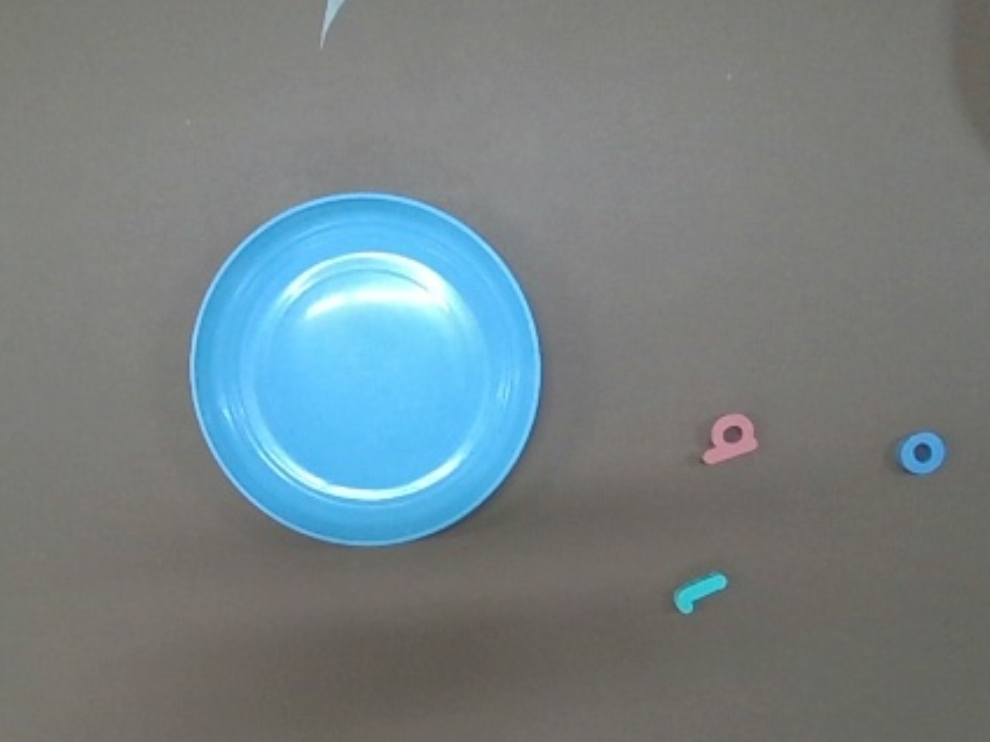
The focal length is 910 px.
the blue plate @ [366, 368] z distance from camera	52.9 centimetres
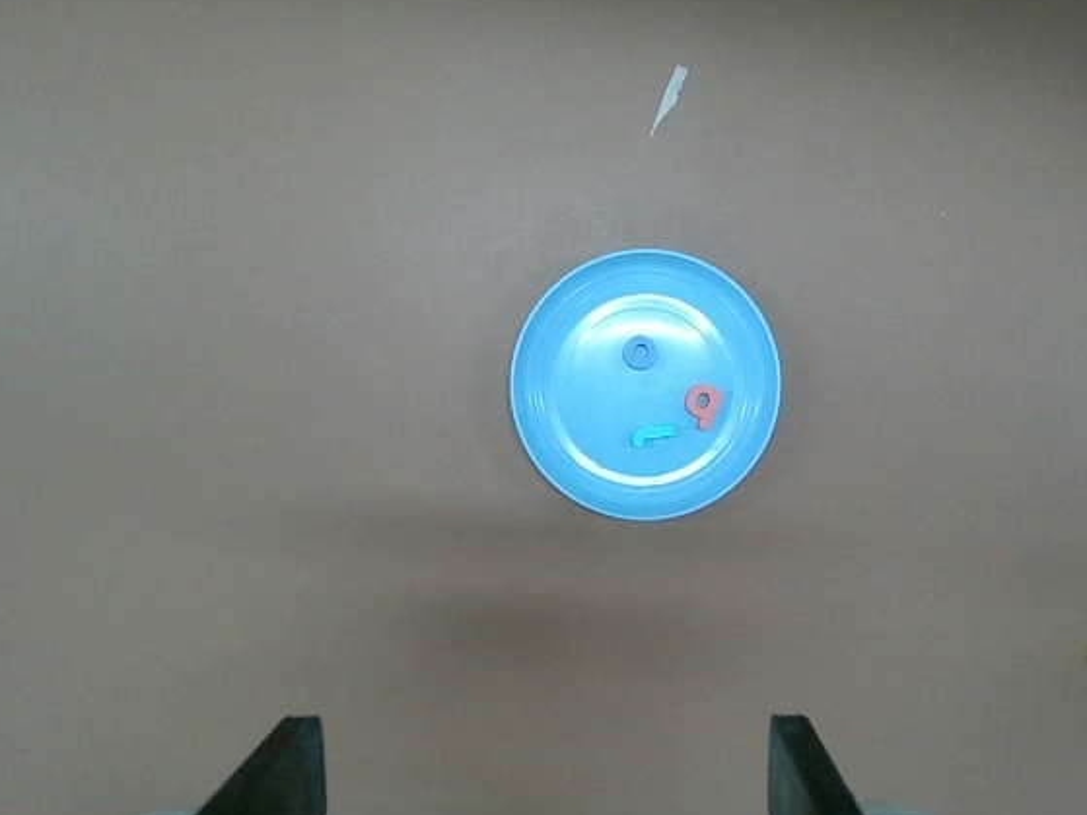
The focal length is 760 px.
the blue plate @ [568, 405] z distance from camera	57.0 centimetres
